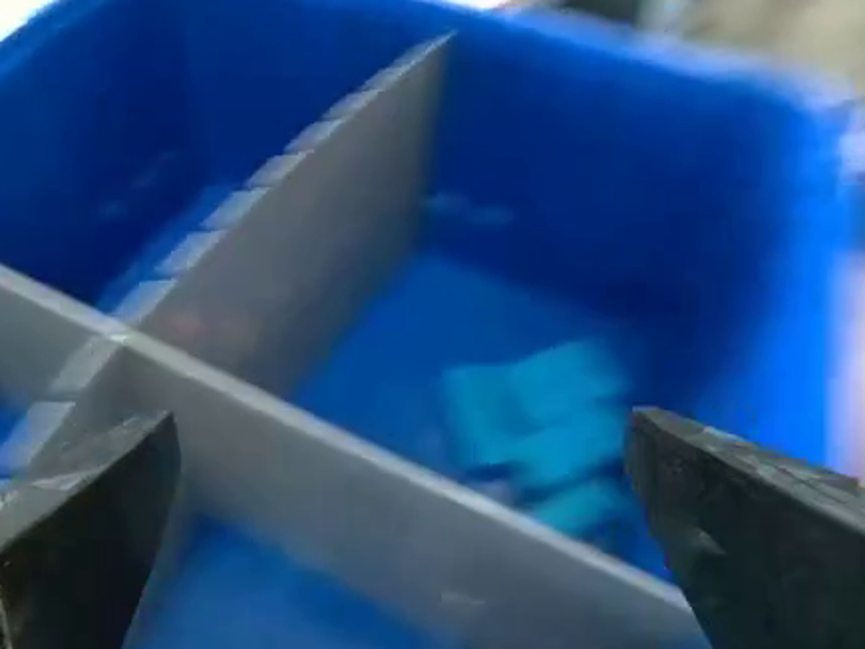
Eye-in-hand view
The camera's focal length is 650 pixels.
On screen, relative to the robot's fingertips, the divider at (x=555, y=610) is lower.
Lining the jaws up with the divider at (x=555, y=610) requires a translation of 6.7 cm right and 12.8 cm down.
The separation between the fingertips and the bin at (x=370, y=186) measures 30.7 cm.
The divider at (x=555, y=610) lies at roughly 24.4 cm from the camera.
